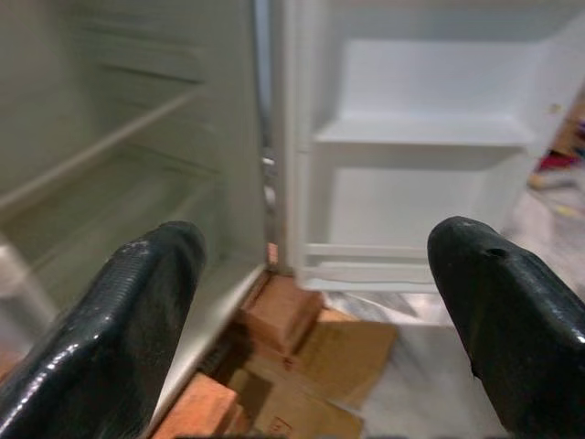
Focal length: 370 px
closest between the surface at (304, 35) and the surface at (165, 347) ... the surface at (165, 347)
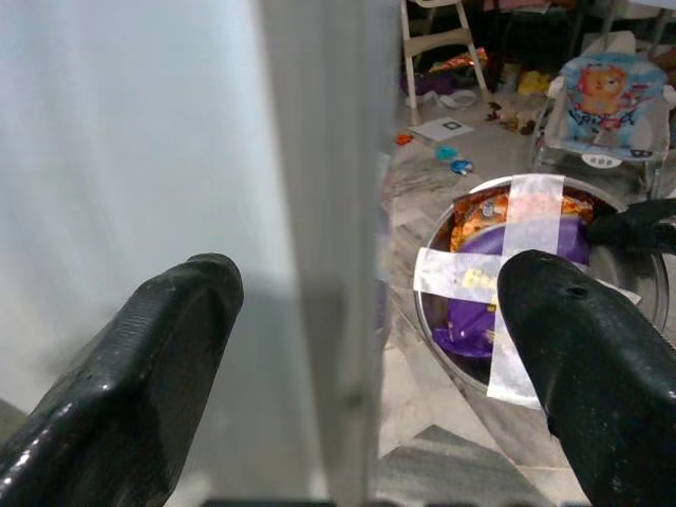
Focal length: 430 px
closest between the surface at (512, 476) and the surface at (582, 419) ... the surface at (582, 419)
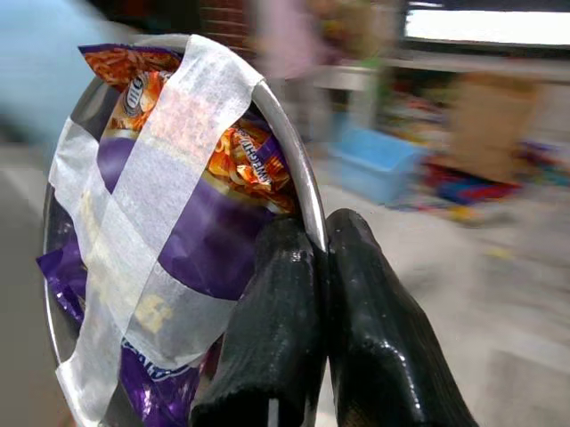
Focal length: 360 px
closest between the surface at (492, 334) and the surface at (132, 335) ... the surface at (132, 335)
